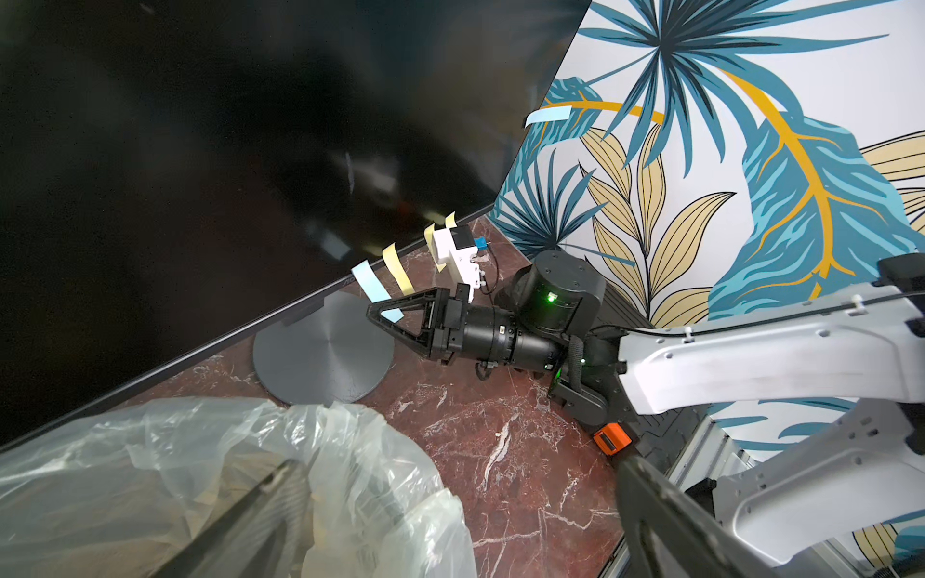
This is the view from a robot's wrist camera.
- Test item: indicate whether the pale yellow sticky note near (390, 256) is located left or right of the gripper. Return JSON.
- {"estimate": "left"}
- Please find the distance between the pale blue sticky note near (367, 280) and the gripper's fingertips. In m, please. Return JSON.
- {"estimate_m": 0.288}
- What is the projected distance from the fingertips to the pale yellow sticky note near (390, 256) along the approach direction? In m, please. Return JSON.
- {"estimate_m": 0.318}
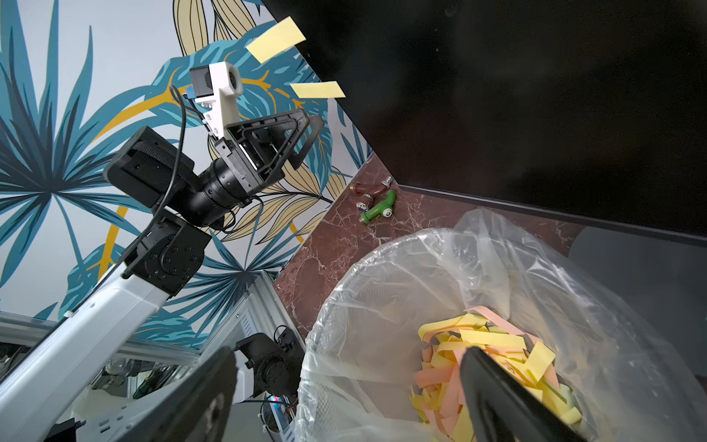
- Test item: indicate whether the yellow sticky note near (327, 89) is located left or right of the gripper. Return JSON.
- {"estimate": "left"}
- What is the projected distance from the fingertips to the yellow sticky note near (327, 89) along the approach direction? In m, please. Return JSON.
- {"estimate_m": 0.220}
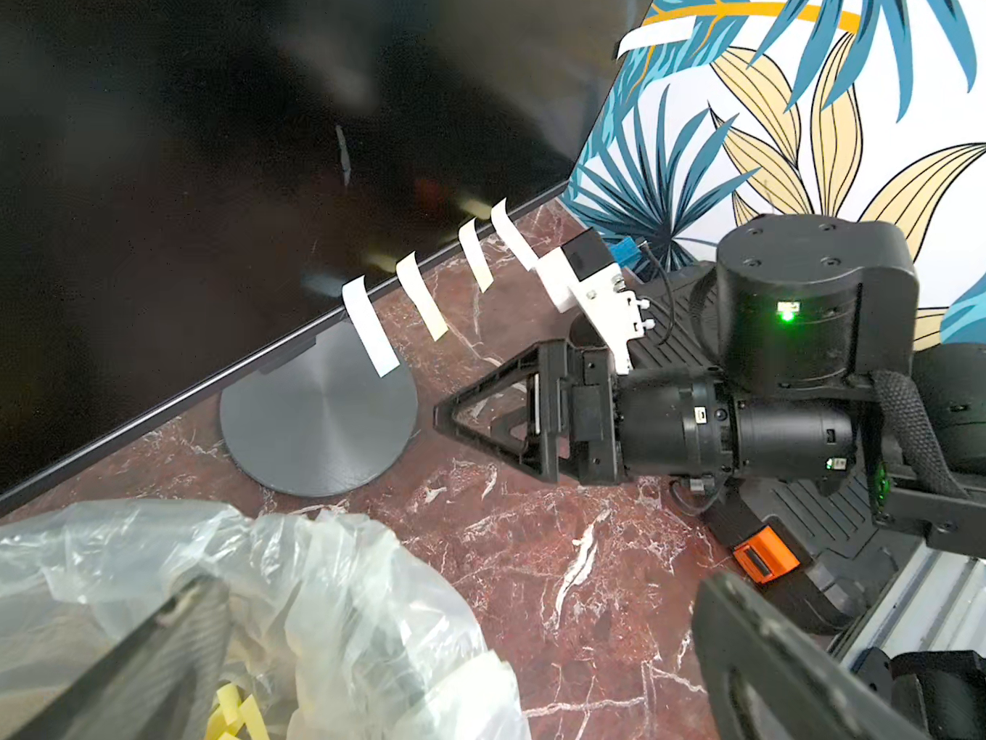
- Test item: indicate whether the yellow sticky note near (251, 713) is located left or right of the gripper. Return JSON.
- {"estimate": "left"}
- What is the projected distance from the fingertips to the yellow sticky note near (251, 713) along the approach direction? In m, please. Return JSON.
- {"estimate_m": 0.104}
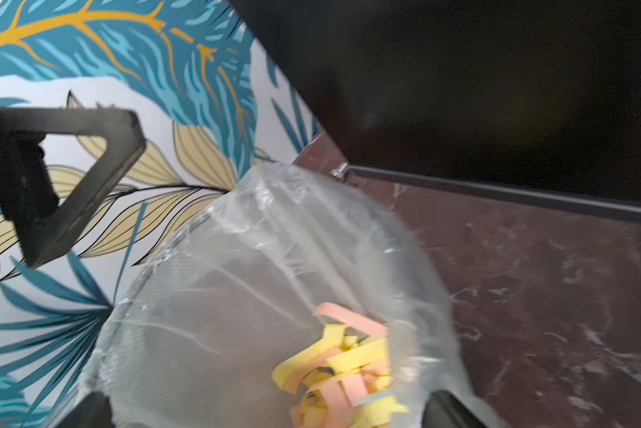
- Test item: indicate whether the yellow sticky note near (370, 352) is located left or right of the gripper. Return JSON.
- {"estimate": "right"}
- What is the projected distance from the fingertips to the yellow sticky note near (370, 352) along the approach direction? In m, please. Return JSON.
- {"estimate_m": 0.199}
